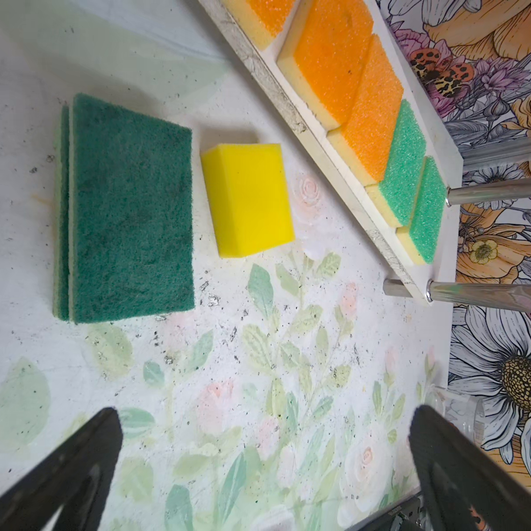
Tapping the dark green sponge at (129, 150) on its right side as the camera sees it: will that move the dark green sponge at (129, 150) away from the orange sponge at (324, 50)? yes
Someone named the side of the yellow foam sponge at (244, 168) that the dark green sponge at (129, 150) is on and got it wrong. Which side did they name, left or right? right
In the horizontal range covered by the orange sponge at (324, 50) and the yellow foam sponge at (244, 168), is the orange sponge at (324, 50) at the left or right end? right
